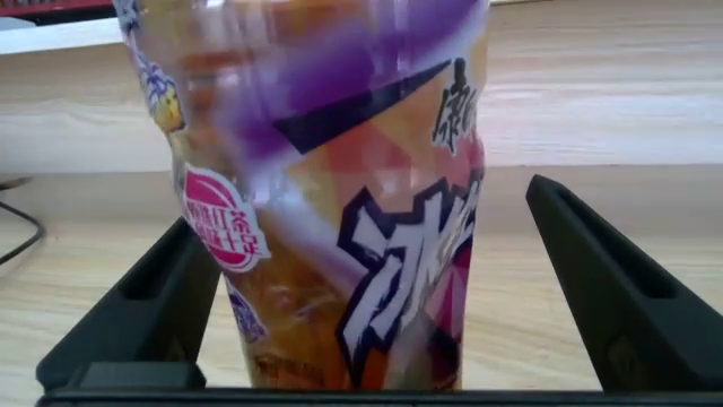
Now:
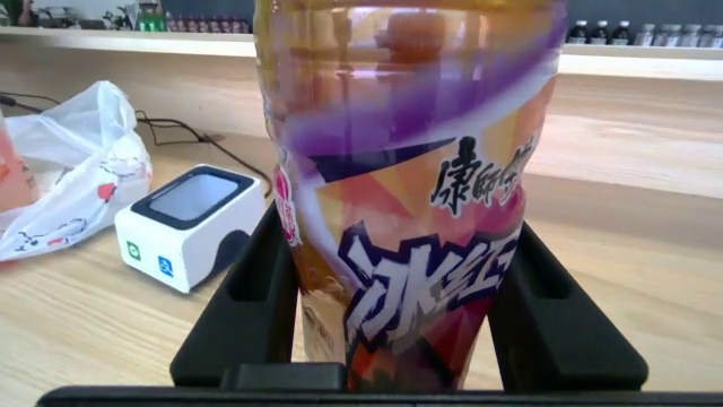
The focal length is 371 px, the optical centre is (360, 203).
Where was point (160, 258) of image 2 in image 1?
out of view
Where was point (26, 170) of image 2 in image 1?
out of view
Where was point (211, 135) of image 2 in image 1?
[12, 180]
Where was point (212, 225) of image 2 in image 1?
out of view
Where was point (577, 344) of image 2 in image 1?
on the gripper
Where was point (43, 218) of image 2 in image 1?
out of view
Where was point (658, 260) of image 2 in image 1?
hidden
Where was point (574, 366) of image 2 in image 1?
on the gripper
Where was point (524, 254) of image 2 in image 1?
on the gripper
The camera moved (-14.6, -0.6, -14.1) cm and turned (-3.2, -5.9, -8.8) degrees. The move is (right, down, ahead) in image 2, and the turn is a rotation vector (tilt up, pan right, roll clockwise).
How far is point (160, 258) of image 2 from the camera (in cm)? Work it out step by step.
Match in image 1: out of view, so can't triangulate
Estimated depth ~ 33.0 cm
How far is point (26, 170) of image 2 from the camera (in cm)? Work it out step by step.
Match in image 1: out of view, so can't triangulate
Estimated depth ~ 48.0 cm
